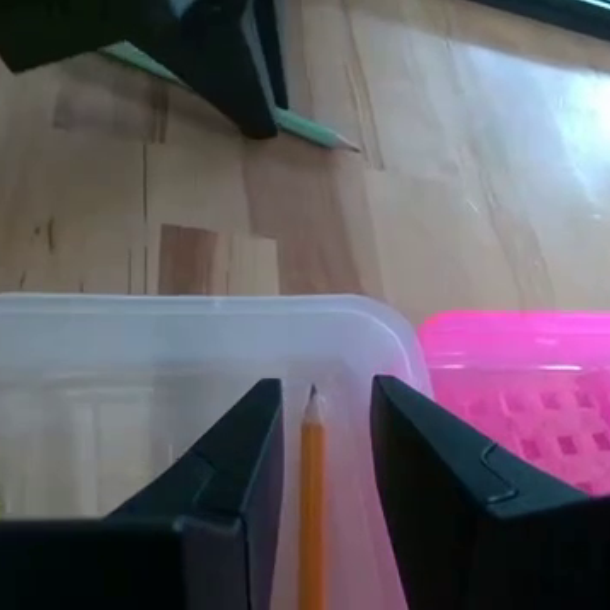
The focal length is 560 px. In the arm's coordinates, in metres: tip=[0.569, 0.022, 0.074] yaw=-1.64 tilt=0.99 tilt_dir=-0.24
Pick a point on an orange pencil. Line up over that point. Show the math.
Orange pencil: pixel (310, 491)
Where the gripper would land: (248, 496)
Gap right in the picture ≈ 0.017 m
Gap up in the picture ≈ 0.001 m
Picture right, in the arm's axes = (cos(yaw), sin(yaw)) = (cos(-1.64), sin(-1.64)) = (-0.069, -0.998)
Picture up, in the arm's axes = (-sin(yaw), cos(yaw)) = (0.998, -0.069)
Move = gap right × picture right + gap up × picture up = 0.017 × (-0.069, -0.998) + 0.001 × (0.998, -0.069) = (0.000, -0.017) m
New position = tip + move = (0.569, 0.022) + (0.000, -0.017) = (0.569, 0.005) m
Distance to move = √(0.000² + (-0.017)²) = 0.017 m
Already lined up (within 0.02 m)? 0.017 < 0.02, so yes
